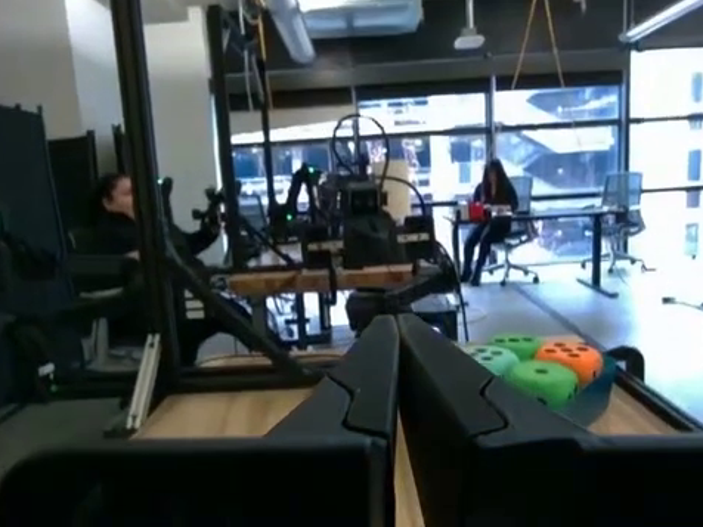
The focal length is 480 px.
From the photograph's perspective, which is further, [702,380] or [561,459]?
[702,380]

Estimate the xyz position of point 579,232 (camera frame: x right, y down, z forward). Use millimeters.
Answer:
(2201, -299, 4606)

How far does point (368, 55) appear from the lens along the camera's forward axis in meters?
4.691

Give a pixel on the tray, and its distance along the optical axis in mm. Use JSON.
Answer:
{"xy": [606, 387], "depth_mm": 655}

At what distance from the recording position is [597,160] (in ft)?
15.482

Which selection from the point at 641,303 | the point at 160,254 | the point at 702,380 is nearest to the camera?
the point at 160,254

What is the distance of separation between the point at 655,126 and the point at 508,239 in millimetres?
1821

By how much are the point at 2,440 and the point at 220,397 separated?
212.4 centimetres

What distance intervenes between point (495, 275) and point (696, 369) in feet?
7.041

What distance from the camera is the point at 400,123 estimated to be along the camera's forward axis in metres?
4.786

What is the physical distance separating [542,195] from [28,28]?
4467 millimetres

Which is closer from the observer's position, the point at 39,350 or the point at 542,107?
the point at 39,350

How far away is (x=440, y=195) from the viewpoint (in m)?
4.850

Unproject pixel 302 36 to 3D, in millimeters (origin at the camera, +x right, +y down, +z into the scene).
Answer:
(-443, -2044, 4316)

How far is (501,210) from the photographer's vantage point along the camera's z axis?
4.338 meters

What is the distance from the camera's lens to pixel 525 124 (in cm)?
472.3

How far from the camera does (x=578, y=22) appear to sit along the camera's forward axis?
4.609m

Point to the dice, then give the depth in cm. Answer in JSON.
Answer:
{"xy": [539, 383], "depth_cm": 57.9}

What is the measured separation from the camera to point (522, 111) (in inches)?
185.74
